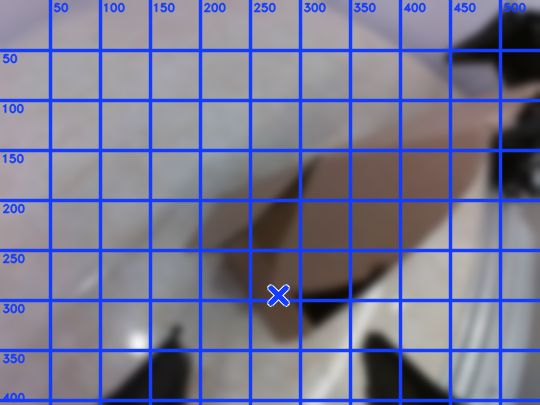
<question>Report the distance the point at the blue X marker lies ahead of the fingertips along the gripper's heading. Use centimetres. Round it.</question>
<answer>around 7 centimetres</answer>
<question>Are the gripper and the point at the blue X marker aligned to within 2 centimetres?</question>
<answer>no</answer>
